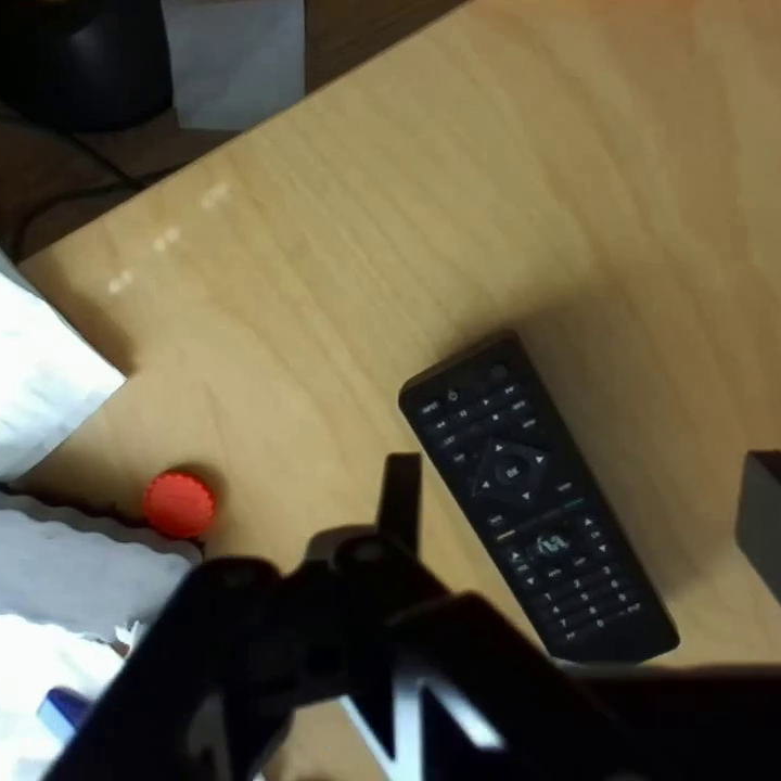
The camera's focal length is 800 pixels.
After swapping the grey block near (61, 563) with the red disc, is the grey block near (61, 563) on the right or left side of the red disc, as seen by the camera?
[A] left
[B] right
[B] right
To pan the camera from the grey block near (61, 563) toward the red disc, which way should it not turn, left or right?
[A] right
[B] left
[B] left
